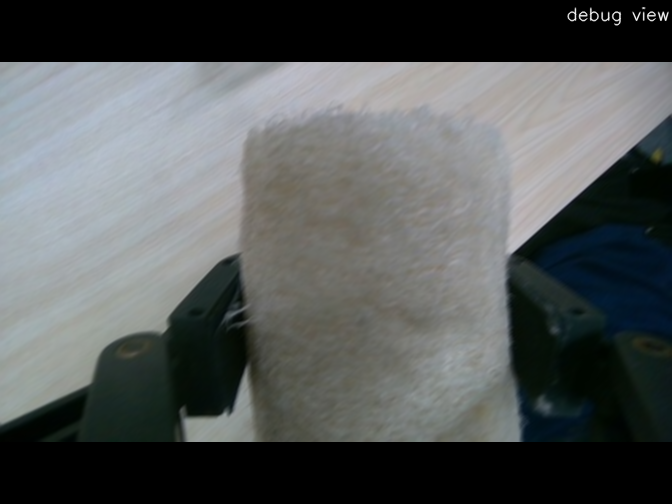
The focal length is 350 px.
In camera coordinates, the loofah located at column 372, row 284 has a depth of 6 cm.
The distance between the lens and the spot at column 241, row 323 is 8 cm.
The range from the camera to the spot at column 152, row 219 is 16 cm.
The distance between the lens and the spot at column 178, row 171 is 16 cm.
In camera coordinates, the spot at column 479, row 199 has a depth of 7 cm.
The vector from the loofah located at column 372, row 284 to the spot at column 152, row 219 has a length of 14 cm.
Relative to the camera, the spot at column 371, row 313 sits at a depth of 6 cm.
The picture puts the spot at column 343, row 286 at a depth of 6 cm.
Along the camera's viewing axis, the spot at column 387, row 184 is 6 cm out.
